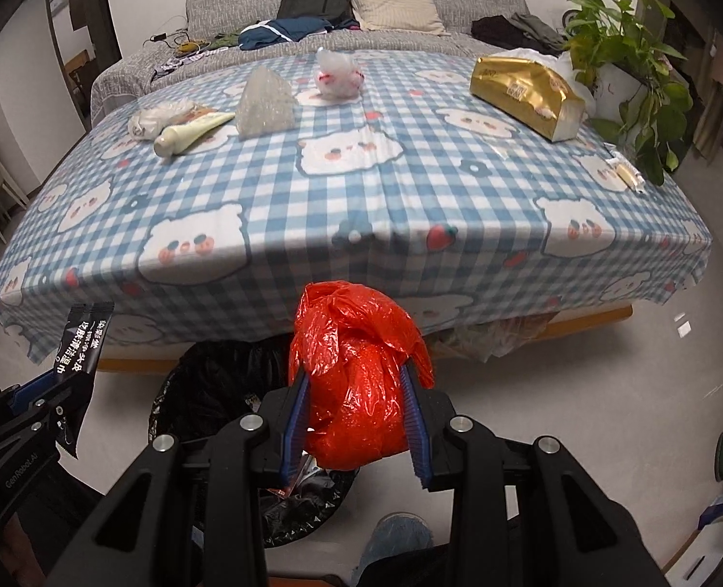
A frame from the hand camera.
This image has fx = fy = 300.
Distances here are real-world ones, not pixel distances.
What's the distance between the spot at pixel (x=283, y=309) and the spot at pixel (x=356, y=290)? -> 16.3 centimetres
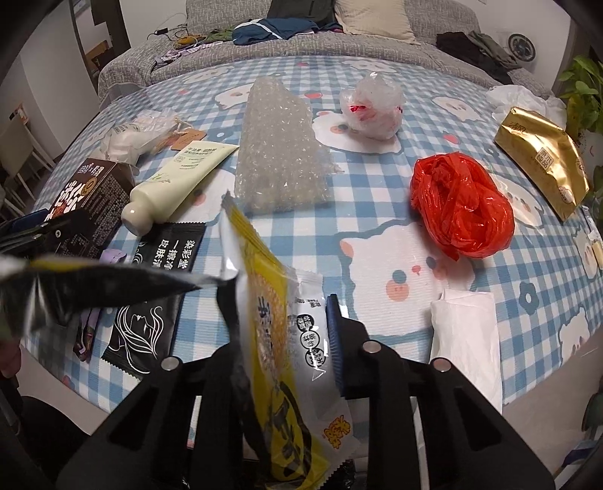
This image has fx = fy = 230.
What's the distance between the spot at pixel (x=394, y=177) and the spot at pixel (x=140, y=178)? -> 25.2 centimetres
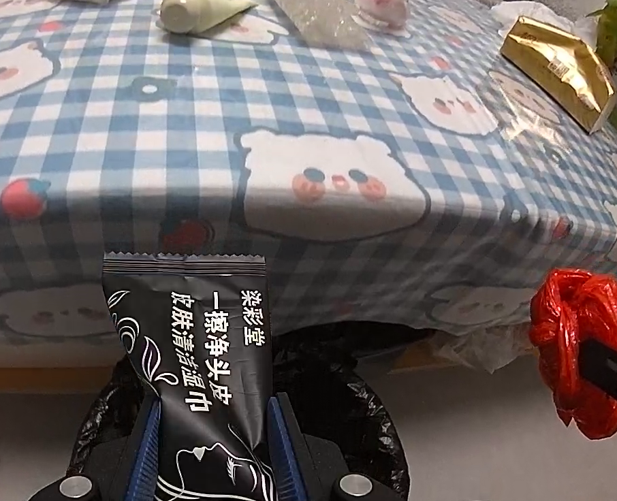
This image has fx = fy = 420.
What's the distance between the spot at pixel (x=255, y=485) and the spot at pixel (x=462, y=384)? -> 70.7 centimetres
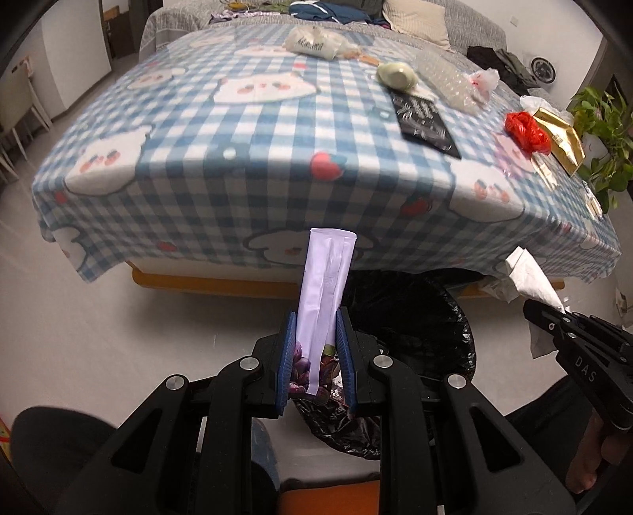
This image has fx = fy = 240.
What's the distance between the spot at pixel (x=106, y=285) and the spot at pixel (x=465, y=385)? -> 81.7 centimetres
